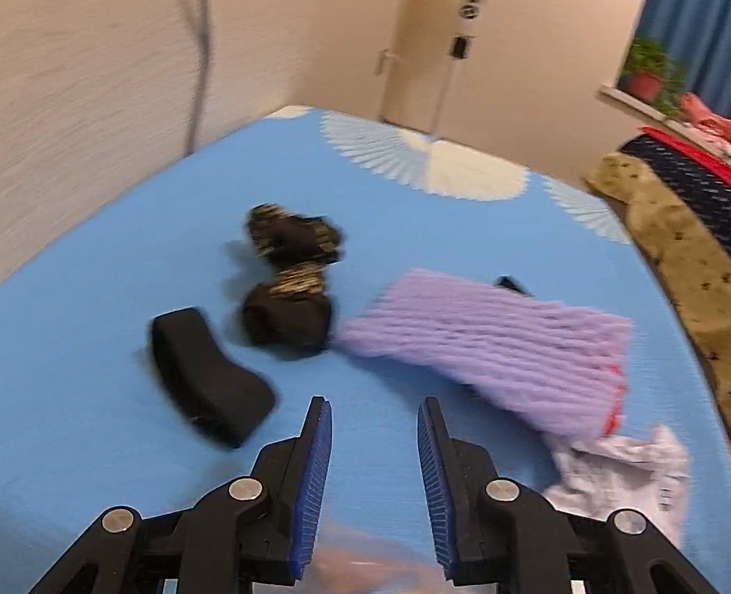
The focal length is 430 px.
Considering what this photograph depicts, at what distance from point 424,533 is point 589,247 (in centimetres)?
34.7

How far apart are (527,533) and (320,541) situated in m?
0.099

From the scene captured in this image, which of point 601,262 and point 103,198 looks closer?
point 103,198

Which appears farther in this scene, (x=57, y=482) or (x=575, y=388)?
(x=575, y=388)

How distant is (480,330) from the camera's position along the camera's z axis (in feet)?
0.674

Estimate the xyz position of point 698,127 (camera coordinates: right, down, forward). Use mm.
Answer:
(1357, -706, 1252)

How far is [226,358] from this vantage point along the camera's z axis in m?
0.171

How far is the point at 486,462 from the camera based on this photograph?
8.9 cm

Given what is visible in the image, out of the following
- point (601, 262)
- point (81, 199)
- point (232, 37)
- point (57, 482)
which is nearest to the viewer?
point (57, 482)

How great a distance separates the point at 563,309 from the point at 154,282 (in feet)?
0.739

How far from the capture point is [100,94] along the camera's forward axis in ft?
0.672

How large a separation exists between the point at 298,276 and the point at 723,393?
1.832 ft

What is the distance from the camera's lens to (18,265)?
0.186 meters

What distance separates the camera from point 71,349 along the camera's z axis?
0.557 feet

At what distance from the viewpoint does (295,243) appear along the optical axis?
0.208 metres

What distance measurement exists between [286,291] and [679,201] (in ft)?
2.615

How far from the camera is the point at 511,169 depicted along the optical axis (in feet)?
1.672

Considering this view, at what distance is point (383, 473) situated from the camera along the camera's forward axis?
0.167 metres

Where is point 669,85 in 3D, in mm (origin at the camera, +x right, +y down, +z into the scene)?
(1308, -928, 1330)

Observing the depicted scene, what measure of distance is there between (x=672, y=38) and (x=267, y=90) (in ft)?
7.133

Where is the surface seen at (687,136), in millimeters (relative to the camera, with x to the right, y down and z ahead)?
(1235, -630, 1210)

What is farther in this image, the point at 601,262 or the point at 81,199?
the point at 601,262

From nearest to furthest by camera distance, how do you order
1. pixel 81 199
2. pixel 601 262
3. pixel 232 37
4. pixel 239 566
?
pixel 239 566, pixel 81 199, pixel 232 37, pixel 601 262
